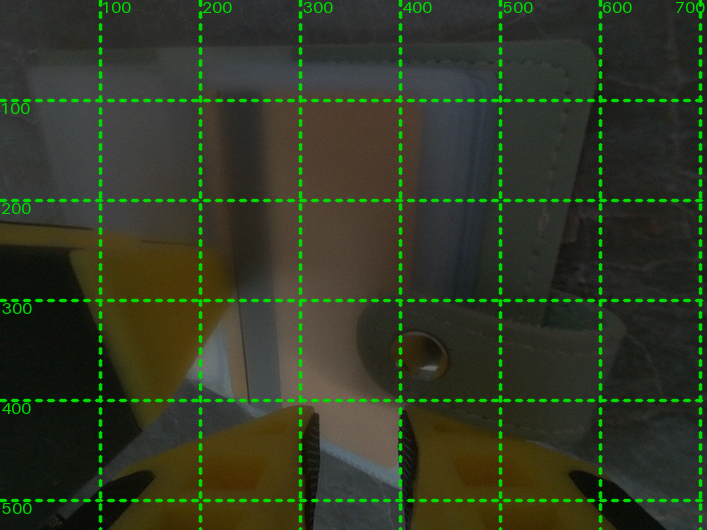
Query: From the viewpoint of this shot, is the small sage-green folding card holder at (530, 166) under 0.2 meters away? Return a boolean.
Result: true
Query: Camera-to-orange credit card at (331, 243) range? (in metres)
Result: around 0.092 meters
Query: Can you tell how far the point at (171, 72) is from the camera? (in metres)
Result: around 0.104 meters
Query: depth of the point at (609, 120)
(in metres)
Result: around 0.069 meters
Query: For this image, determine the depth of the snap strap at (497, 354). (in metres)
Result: around 0.069 meters
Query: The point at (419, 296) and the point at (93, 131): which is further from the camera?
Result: the point at (93, 131)
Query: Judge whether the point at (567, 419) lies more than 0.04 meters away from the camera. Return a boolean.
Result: true
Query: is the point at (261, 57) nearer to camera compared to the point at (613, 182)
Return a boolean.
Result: false
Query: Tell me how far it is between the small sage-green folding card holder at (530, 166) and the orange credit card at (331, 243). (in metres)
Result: around 0.041 meters
